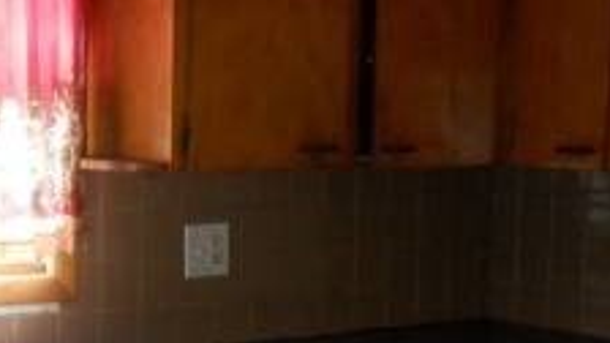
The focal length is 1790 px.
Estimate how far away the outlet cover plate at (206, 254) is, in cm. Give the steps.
Opposite edges: (205, 221), (205, 279)
True size ≈ 13.1 cm
Apparent size = 279 − 221 = 58 px
Depth = focal length × true size / apparent size = 1790 × 13.1 / 58 = 404.3 cm
